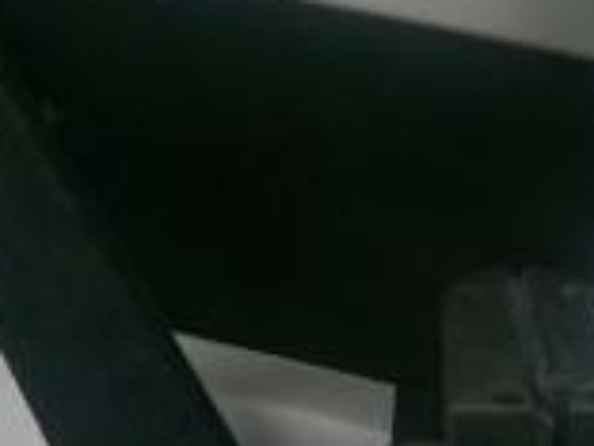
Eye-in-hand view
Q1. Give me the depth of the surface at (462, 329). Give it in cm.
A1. 8.8 cm

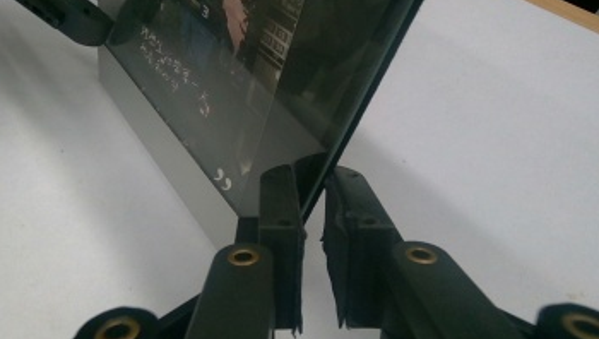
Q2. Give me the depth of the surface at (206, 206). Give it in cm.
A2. 15.3 cm

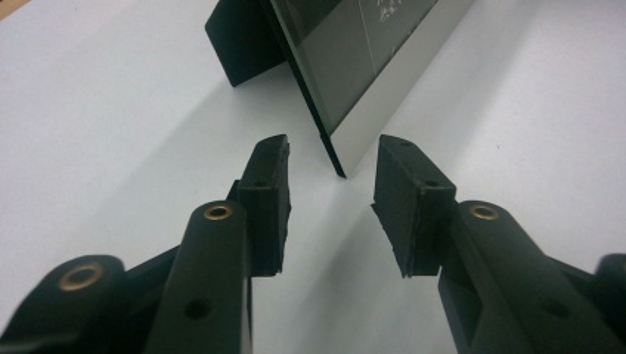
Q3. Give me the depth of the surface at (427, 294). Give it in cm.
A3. 12.2 cm

